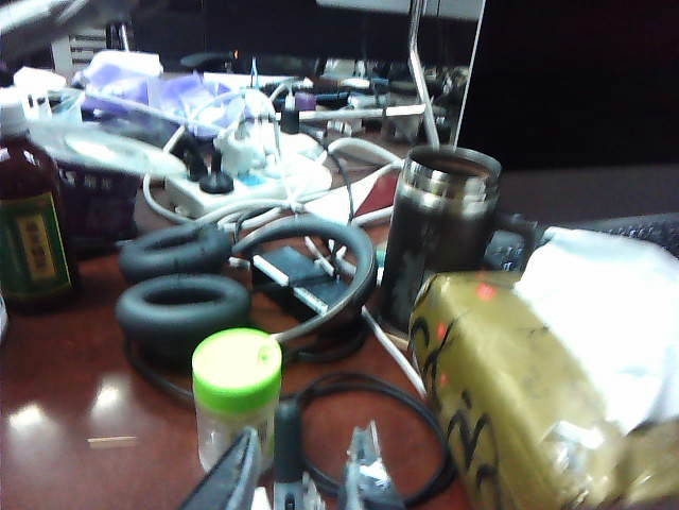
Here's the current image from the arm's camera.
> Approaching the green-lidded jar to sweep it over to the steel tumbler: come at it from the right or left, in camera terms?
left
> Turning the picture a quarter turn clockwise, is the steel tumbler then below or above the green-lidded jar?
below
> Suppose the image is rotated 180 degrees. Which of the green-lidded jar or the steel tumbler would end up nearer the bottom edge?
the steel tumbler
